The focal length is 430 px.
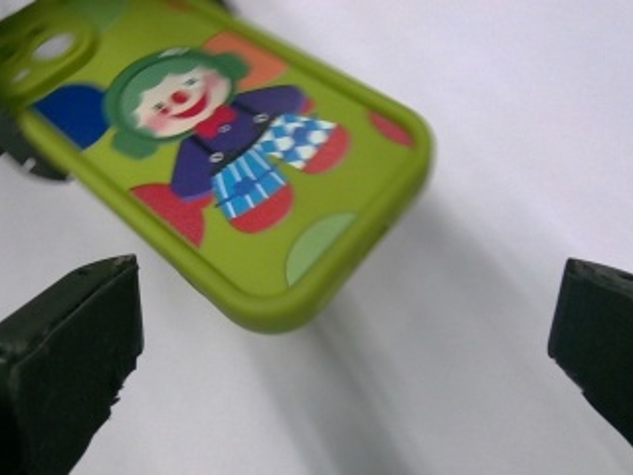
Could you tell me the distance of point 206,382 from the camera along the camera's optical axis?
0.556ft

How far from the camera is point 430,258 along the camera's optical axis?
0.187 m

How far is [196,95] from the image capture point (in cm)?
13.0

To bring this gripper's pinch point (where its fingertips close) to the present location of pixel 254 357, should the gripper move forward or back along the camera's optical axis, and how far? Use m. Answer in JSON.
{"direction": "forward", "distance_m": 0.061}

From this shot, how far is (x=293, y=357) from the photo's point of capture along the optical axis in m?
0.172

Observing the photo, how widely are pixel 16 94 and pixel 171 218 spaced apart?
0.235ft

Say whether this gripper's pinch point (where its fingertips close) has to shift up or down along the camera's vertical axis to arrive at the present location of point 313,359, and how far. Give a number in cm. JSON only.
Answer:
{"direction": "down", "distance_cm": 4.2}

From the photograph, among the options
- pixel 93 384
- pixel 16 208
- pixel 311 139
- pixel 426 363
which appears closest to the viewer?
pixel 93 384

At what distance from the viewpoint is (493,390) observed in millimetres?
162

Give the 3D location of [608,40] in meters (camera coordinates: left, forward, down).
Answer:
(-0.159, 0.238, -0.107)

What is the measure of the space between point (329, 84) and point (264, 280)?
0.209 feet

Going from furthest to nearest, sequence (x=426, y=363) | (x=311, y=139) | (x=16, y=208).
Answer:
(x=16, y=208)
(x=426, y=363)
(x=311, y=139)

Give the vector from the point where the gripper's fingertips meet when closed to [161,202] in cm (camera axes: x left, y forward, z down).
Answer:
(4.7, 0.1, -1.6)

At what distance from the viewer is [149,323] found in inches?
7.17

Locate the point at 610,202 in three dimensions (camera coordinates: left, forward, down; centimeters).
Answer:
(-13.0, 19.4, -1.5)

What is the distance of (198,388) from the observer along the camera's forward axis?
16.9 centimetres

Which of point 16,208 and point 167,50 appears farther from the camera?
point 16,208

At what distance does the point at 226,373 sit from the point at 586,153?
19.2cm

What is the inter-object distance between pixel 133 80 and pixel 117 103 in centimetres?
1.0

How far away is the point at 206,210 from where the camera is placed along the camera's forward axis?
0.112 m

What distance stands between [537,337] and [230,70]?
15.0cm

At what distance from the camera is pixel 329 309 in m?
0.180

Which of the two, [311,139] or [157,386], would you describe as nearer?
[311,139]

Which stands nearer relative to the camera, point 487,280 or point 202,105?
point 202,105

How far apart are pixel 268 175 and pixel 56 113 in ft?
0.234

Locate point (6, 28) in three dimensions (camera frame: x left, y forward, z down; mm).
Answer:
(106, 142, -71)

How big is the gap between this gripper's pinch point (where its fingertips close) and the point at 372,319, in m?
0.072
